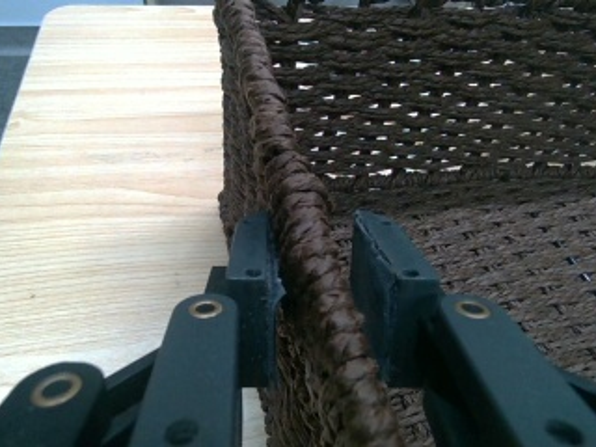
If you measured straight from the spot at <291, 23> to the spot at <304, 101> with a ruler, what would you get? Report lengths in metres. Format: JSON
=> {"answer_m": 0.036}
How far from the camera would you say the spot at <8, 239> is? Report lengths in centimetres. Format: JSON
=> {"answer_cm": 20.2}
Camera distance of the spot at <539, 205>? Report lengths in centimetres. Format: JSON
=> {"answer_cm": 26.2}
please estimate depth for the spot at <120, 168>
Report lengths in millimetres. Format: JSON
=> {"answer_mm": 244}
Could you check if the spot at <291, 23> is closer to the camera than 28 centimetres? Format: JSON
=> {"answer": true}
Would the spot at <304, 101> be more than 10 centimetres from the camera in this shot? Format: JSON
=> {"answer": true}
